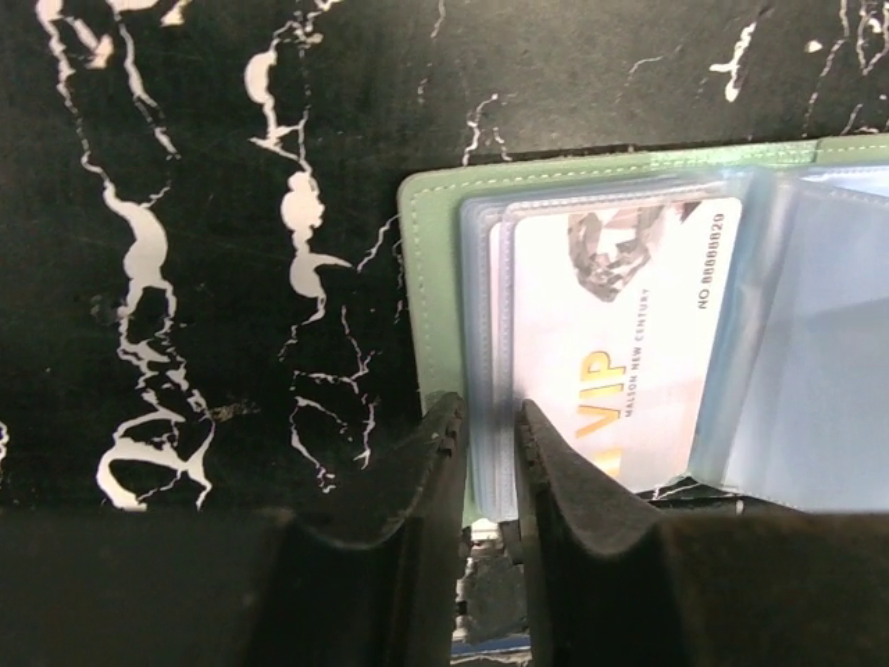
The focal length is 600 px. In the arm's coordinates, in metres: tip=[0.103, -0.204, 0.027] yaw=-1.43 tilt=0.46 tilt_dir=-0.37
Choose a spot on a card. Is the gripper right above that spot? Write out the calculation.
Card: at (618, 277)
Spot straight below the gripper: (481, 399)
Offset right in the image ~ 0.033 m
Offset up in the image ~ 0.033 m
Image right, in the arm's axes = (cos(yaw), sin(yaw)) = (cos(-1.43), sin(-1.43)) = (0.140, -0.990)
Image up, in the arm's axes = (-sin(yaw), cos(yaw)) = (0.990, 0.140)
Move = offset right * image right + offset up * image up = 0.033 * (0.140, -0.990) + 0.033 * (0.990, 0.140) = (0.037, -0.028) m
Target = tip + move = (0.103, -0.204) + (0.037, -0.028) = (0.140, -0.232) m
Distance to move = sqrt(0.037**2 + (-0.028)**2) = 0.046 m
Lined up (within 0.02 m)? 0.046 >= 0.02, so no
